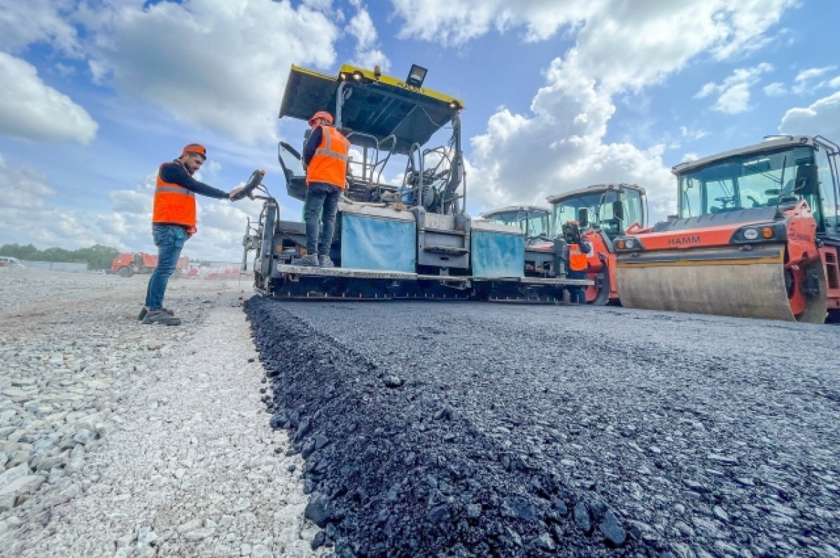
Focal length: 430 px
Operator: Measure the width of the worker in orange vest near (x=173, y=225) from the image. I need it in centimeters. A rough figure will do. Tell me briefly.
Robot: Roughly 43 centimetres.
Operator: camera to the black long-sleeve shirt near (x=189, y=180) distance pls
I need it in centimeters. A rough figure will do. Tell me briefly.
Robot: Maybe 416 centimetres.
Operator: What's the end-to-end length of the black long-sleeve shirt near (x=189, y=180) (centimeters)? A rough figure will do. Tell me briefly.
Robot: Probably 68 centimetres.
